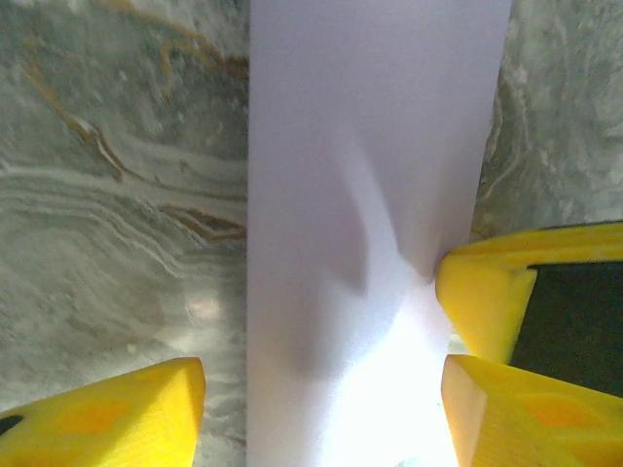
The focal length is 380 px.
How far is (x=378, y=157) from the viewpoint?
0.358 ft

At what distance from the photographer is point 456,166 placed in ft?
0.403

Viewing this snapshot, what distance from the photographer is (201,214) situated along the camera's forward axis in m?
0.095

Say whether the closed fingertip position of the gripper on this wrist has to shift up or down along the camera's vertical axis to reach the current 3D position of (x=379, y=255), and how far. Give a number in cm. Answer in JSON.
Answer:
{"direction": "up", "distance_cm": 2.8}

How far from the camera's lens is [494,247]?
0.395 feet

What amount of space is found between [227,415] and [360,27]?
119mm

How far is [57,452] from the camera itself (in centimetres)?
5.7

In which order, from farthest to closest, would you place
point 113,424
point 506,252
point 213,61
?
point 506,252, point 213,61, point 113,424

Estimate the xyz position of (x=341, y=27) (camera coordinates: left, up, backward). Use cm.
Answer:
(-0.6, 5.1, -9.3)

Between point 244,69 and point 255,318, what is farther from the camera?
point 255,318

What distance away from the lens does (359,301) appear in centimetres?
12.4

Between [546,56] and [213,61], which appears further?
[546,56]

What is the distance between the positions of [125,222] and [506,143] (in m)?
0.121

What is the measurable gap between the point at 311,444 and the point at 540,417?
0.091 meters

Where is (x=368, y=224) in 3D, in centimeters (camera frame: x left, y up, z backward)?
(-1.6, 0.3, -11.6)

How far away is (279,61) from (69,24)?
0.043 m

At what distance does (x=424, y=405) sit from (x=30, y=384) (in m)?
0.137

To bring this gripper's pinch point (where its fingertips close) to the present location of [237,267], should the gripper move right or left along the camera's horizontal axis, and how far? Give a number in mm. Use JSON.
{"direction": "left", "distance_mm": 23}

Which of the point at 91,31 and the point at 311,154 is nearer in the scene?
the point at 91,31

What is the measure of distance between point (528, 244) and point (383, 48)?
7.1 centimetres

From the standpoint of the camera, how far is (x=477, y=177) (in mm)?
129

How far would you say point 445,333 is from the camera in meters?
0.149

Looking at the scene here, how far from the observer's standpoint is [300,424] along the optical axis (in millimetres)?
132

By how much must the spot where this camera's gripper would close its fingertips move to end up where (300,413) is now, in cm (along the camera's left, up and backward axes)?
(0.7, -2.7, -3.8)

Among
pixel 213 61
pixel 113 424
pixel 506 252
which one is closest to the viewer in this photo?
pixel 113 424

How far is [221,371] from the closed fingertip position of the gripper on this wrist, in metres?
0.036

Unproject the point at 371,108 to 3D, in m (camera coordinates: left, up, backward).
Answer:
(-0.015, 0.034, -0.103)
